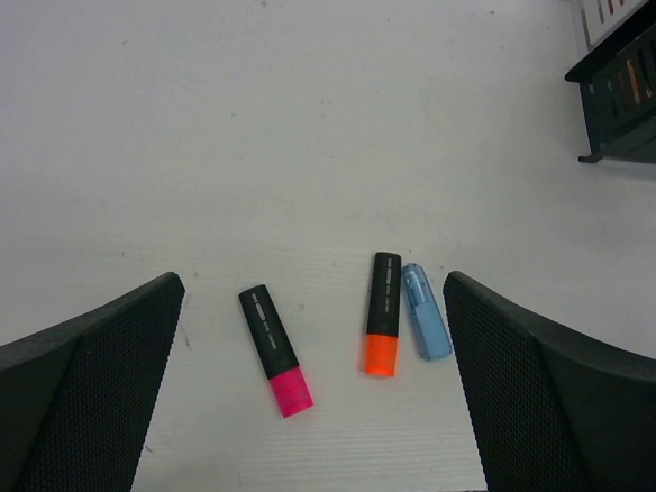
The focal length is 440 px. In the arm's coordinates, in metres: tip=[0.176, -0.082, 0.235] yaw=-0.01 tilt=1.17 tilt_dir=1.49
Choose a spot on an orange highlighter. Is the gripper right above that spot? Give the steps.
Orange highlighter: at (383, 315)
Where the gripper would land: (278, 349)
Offset right in the picture: about 0.087 m
Offset up in the picture: about 0.029 m
Picture right, in the arm's axes = (cos(yaw), sin(yaw)) = (cos(-0.01), sin(-0.01)) = (1.000, -0.010)
Picture up, in the arm's axes = (-sin(yaw), cos(yaw)) = (0.010, 1.000)
Move = offset right * picture right + offset up * picture up = 0.087 * (1.000, -0.010) + 0.029 * (0.010, 1.000) = (0.087, 0.028) m
Goal = tip + move = (0.176, -0.082) + (0.087, 0.028) = (0.263, -0.054) m
Distance to move = sqrt(0.087^2 + 0.028^2) = 0.091 m
Lined up (within 0.02 m)? 0.091 >= 0.02, so no
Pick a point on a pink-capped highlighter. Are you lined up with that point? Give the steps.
Pink-capped highlighter: at (278, 358)
Where the gripper would land: (278, 349)
Offset right in the picture: about 0.000 m
Offset up in the picture: about -0.007 m
Picture right, in the arm's axes = (cos(yaw), sin(yaw)) = (cos(-0.01), sin(-0.01)) = (1.000, -0.010)
Picture up, in the arm's axes = (-sin(yaw), cos(yaw)) = (0.010, 1.000)
Move = offset right * picture right + offset up * picture up = 0.000 * (1.000, -0.010) + (-0.007) * (0.010, 1.000) = (0.000, -0.007) m
Goal = tip + move = (0.176, -0.082) + (0.000, -0.007) = (0.176, -0.089) m
Distance to move = sqrt(0.000^2 + (-0.007)^2) = 0.007 m
Lined up (within 0.02 m)? 0.007 < 0.02, so yes
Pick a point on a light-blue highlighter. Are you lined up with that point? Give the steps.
Light-blue highlighter: at (430, 331)
Where the gripper would land: (278, 349)
Offset right in the picture: about 0.129 m
Offset up in the picture: about 0.015 m
Picture right, in the arm's axes = (cos(yaw), sin(yaw)) = (cos(-0.01), sin(-0.01)) = (1.000, -0.010)
Picture up, in the arm's axes = (-sin(yaw), cos(yaw)) = (0.010, 1.000)
Move = offset right * picture right + offset up * picture up = 0.129 * (1.000, -0.010) + 0.015 * (0.010, 1.000) = (0.129, 0.014) m
Goal = tip + move = (0.176, -0.082) + (0.129, 0.014) = (0.305, -0.068) m
Distance to move = sqrt(0.129^2 + 0.014^2) = 0.130 m
Lined up (within 0.02 m)? 0.130 >= 0.02, so no
